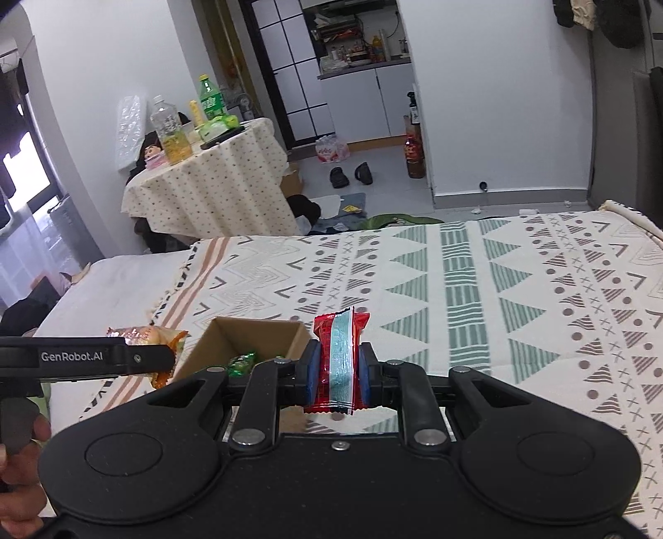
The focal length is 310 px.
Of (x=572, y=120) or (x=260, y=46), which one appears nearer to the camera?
(x=572, y=120)

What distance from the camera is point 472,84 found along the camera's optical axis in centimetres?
114.0

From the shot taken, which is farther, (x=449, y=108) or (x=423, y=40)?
(x=449, y=108)

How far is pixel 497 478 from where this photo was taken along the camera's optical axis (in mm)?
40

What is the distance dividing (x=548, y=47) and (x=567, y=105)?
1.012 ft

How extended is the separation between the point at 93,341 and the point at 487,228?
0.638m

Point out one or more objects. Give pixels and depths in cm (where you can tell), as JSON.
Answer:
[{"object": "box", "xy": [257, 336], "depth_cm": 40.8}, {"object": "red snack packet", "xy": [338, 360]}, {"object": "bottle", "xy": [414, 159], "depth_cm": 183.0}, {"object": "round table", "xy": [206, 182], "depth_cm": 83.0}]

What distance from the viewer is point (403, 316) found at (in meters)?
0.469

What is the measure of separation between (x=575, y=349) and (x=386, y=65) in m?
2.576

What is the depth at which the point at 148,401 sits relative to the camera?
6.4 cm

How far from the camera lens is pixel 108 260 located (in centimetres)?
101.1

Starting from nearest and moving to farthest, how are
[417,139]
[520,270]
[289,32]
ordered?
[520,270] < [417,139] < [289,32]

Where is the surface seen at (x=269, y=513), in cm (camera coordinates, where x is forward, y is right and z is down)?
(3.7, -1.1, 3.8)

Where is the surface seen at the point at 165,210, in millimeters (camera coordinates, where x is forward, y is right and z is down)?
(850, -550, -196)

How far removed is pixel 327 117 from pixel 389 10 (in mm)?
1346

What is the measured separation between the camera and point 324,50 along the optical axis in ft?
8.110

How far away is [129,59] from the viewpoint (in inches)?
45.94

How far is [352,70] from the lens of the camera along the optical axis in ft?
7.245
